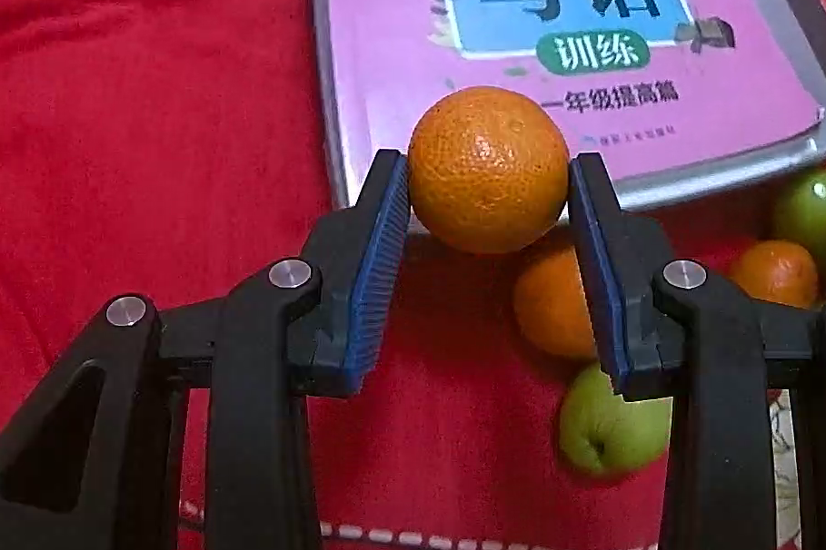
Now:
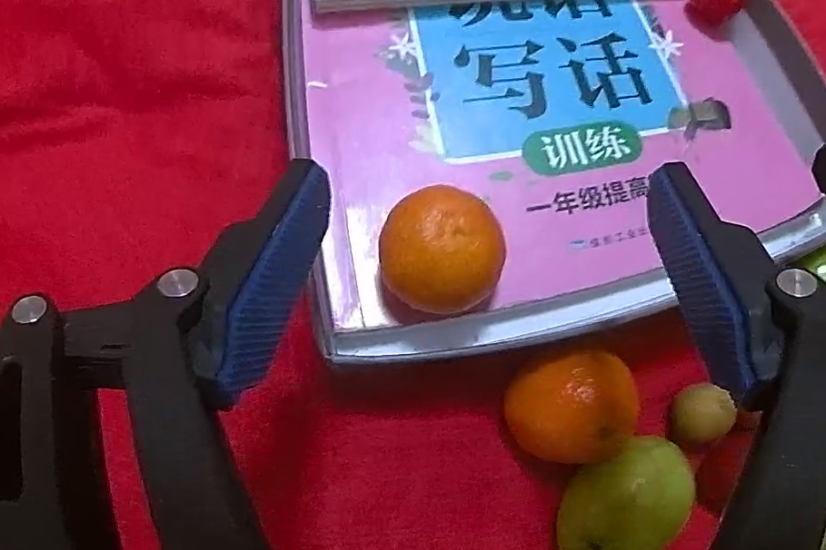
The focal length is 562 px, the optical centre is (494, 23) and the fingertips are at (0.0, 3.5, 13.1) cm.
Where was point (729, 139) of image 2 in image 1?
[732, 57]
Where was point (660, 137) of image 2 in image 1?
[667, 48]
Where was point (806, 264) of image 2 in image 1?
[803, 180]
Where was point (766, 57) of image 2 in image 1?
out of view
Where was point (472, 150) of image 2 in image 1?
[488, 46]
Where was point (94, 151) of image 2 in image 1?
[117, 45]
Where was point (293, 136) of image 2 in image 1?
[317, 27]
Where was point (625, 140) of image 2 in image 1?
[634, 48]
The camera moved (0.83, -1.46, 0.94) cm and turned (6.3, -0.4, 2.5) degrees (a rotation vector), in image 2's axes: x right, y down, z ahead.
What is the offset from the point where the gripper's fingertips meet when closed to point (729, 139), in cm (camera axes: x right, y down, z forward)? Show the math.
Match in image 1: (732, 57)
Lens distortion: too large to triangulate
Depth by eye ≈ 23.4 cm
Right of the camera ≈ 10.6 cm
Down from the camera ≈ 5.3 cm
Offset = (right, down, depth) − fingertips = (10.6, 5.3, 23.4) − (0.0, 3.5, 13.1) = (10.6, 1.8, 10.3) cm
Would closing now pinch that exact spot? no
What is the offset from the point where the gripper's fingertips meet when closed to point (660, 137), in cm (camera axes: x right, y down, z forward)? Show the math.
Match in image 1: (667, 48)
Lens distortion: too large to triangulate
Depth by eye ≈ 22.7 cm
Right of the camera ≈ 7.0 cm
Down from the camera ≈ 4.8 cm
Offset = (right, down, depth) − fingertips = (7.0, 4.8, 22.7) − (0.0, 3.5, 13.1) = (7.0, 1.3, 9.6) cm
Would closing now pinch that exact spot? no
